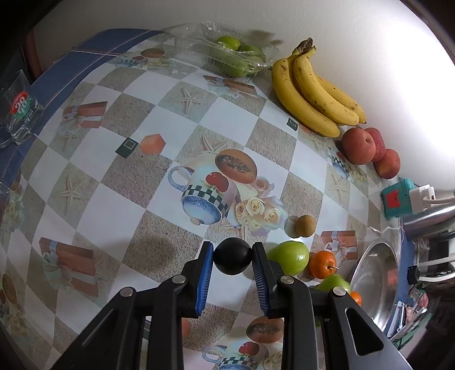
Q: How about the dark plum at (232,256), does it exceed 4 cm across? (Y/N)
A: N.
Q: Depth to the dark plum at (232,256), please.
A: Approximately 11.3 cm.
